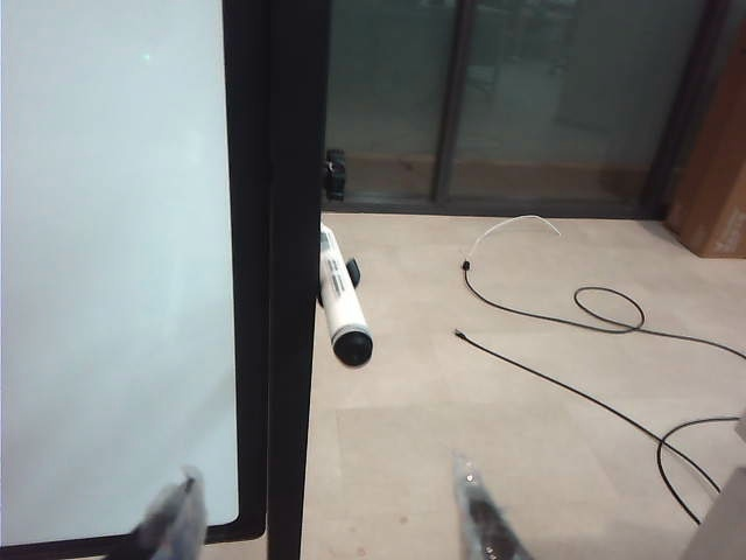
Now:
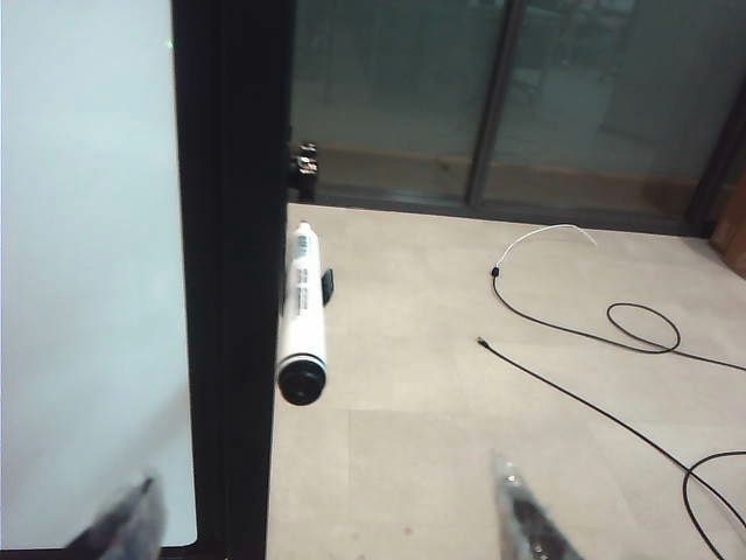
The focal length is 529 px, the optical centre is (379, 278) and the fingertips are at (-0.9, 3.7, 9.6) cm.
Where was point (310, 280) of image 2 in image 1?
[339, 268]
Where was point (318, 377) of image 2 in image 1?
[367, 344]
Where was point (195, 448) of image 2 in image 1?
[238, 431]
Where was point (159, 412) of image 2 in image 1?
[206, 400]
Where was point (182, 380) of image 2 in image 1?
[228, 369]
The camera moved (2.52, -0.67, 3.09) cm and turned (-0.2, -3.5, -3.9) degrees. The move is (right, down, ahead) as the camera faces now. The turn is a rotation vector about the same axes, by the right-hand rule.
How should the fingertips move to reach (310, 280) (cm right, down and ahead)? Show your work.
In image 1: (339, 268)
Lens distortion: small
Corrected for the turn = (339, 268) rotated by (0.2, 3.5, 3.9) degrees = (372, 265)
Parallax in x = 372 − 310 = 62 px
Pixels from centre = 372 − 379 = -7 px
Depth = (focal length × move right − pixels from centre × move ahead) ÷ parallax = (529 × 2.52 − (-7) × 3.09) ÷ 62 = (1333.08 − (-21.63)) ÷ 62 = 1354.71 ÷ 62 = 21.9 cm
Right of the camera = (x − centre x) × depth ÷ focal length = (310 − 379) × 21.9 ÷ 529 = -2.9 cm
Down from the camera = (y − centre y) × depth ÷ focal length = (280 − 278) × 21.9 ÷ 529 = 0.1 cm
From the fingertips = (right, down, depth) − fingertips = (-2.9, 0.1, 21.9) − (-0.9, 3.7, 9.6) = (-2.0, -3.6, 12.3) cm
Is that point where the fingertips would close? no
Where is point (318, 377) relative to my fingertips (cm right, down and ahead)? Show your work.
In image 1: (367, 344)
Lens distortion: small
Corrected for the turn = (367, 344) rotated by (0.2, 3.5, 3.9) degrees = (395, 342)
Parallax in x = 395 − 318 = 77 px
Pixels from centre = 395 − 379 = 16 px
Depth = (focal length × move right − pixels from centre × move ahead) ÷ parallax = (529 × 2.52 − 16 × 3.09) ÷ 77 = (1333.08 − 49.44) ÷ 77 = 1283.64 ÷ 77 = 16.7 cm
Right of the camera = (x − centre x) × depth ÷ focal length = (318 − 379) × 16.7 ÷ 529 = -1.9 cm
Down from the camera = (y − centre y) × depth ÷ focal length = (377 − 278) × 16.7 ÷ 529 = 3.1 cm
From the fingertips = (right, down, depth) − fingertips = (-1.9, 3.1, 16.7) − (-0.9, 3.7, 9.6) = (-1.0, -0.6, 7.1) cm
Is that point where the fingertips would close? no
